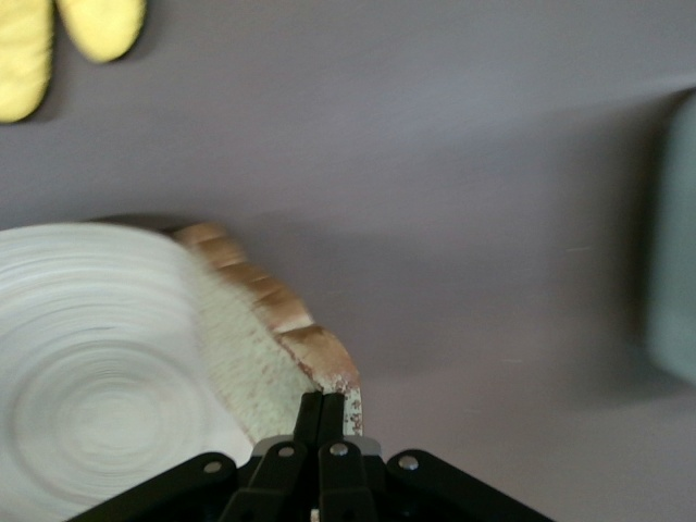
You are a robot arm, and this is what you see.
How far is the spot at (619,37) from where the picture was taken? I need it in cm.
31.2cm
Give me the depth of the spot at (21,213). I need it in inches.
10.4in
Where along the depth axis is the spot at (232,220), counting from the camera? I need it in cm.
29.0cm
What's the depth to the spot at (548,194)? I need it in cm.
33.0cm
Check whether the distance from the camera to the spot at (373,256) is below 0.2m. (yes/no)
No
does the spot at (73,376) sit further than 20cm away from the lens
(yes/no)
Yes
